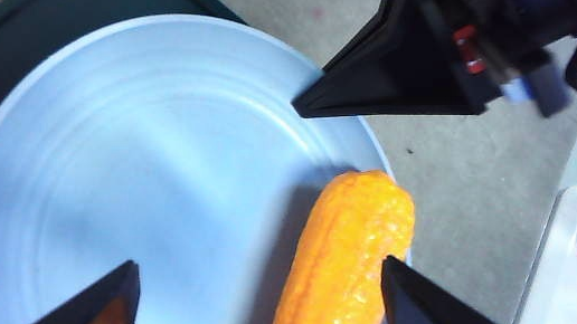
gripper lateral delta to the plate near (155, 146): 5 cm left
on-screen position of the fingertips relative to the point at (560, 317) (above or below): above
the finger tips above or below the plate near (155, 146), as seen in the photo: below
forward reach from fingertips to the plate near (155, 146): 13 cm
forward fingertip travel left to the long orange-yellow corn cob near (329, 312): 8 cm
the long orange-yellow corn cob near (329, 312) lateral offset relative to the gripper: 3 cm right
